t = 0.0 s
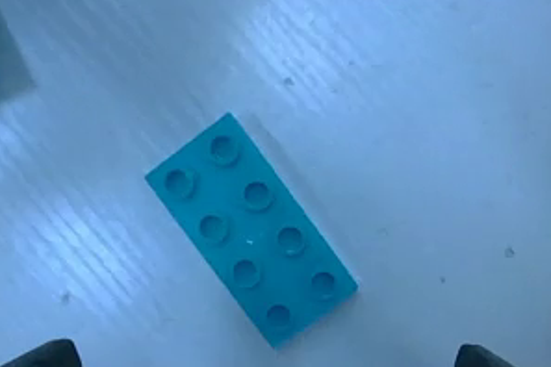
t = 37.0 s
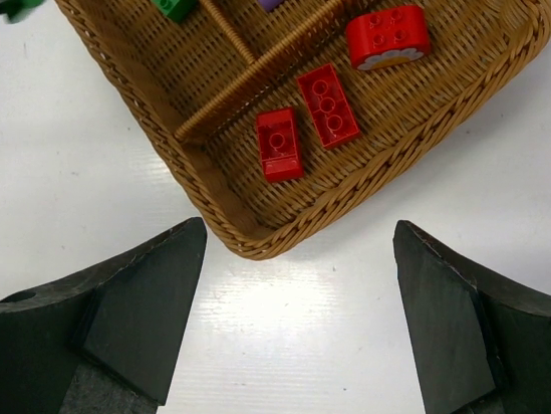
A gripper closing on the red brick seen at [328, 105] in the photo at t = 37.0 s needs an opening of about 3.3 cm.
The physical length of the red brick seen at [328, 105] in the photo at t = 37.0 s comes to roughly 6.5 cm.
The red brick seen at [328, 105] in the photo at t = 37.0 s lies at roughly 32.9 cm from the camera.
